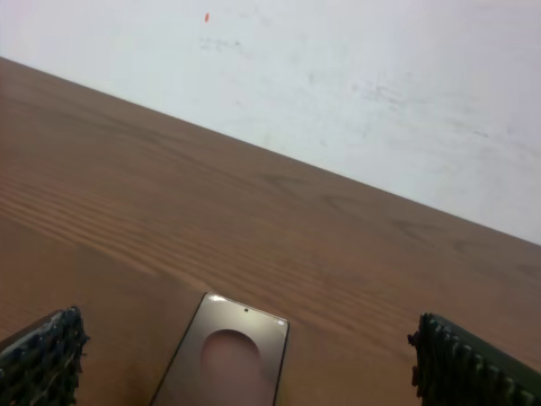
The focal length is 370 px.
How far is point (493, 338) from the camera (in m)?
0.381
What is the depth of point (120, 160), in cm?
45.5
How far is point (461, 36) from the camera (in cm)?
49.4
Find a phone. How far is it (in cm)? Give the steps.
Location: (223, 371)
Endpoints: (178, 347), (277, 384)
Apparent span = sqrt((277 - 178)^2 + (384 - 347)^2) = 106 px
Physical span: about 7.8 cm
Distance from the camera = focal length * physical span / apparent span = 370 * 7.8 / 106 = 27.2 cm
